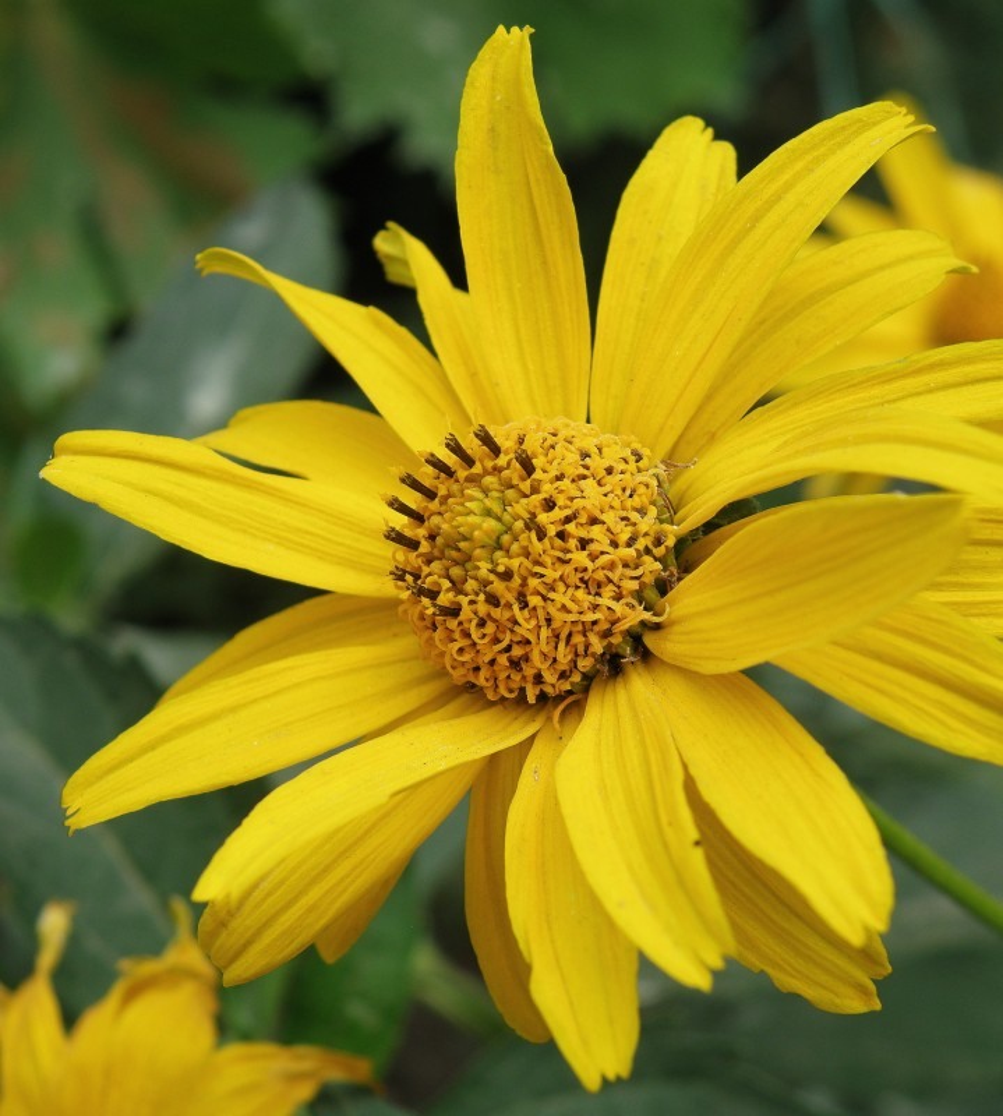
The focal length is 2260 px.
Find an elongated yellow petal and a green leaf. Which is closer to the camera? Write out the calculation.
Elongated yellow petal: pixel (521, 240), depth ≈ 14.5 cm
Green leaf: pixel (183, 382), depth ≈ 22.4 cm
Comparison: 14.5 < 22.4
Answer: elongated yellow petal
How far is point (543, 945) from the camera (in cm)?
12.5
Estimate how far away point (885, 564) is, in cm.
12.0
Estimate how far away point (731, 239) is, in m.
0.138
